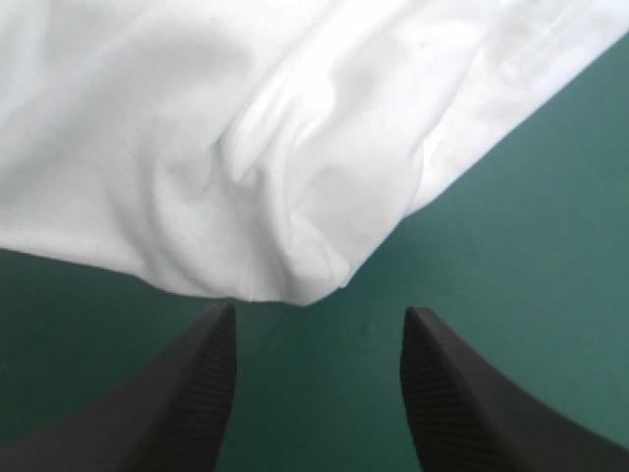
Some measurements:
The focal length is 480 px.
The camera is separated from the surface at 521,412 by 75 mm.
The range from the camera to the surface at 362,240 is 197 mm.
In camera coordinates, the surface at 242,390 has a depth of 204 mm.
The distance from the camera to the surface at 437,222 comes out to 196 mm.
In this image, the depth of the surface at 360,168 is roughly 194 mm.
